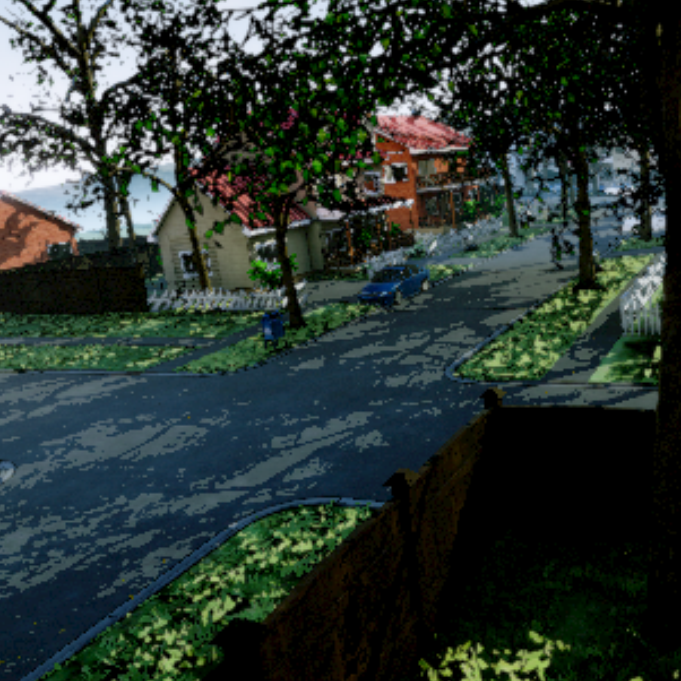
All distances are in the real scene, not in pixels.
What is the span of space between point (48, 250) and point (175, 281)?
22.6m

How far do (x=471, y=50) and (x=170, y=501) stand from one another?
10.1 m

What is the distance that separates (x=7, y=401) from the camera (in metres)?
24.4

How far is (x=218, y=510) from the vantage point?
13902 millimetres

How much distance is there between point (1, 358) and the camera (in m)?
31.4

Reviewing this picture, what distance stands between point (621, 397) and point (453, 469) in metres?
8.38

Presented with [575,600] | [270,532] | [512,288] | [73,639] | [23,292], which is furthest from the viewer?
[23,292]

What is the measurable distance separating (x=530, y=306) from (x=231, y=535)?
17646 millimetres

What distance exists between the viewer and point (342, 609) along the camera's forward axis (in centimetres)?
717

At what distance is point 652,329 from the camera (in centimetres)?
2021

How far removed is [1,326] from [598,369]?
31355 mm

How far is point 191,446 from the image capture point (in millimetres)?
17535

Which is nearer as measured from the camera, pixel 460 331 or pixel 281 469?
pixel 281 469

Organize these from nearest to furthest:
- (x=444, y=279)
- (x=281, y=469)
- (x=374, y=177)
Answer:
(x=281, y=469) < (x=444, y=279) < (x=374, y=177)

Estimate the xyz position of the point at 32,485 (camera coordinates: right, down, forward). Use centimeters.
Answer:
(-639, 303, 1678)

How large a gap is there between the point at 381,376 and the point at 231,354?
7302mm

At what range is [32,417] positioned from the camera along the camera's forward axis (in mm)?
22167

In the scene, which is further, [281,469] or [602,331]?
[602,331]

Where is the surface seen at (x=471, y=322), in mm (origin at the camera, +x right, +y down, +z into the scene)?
(4863, -695, 25827)

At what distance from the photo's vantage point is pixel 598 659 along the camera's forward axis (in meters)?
7.78

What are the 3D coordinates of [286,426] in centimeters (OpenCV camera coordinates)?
(-118, 202, 1786)

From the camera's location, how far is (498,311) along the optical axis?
1065 inches

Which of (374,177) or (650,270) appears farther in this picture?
(374,177)
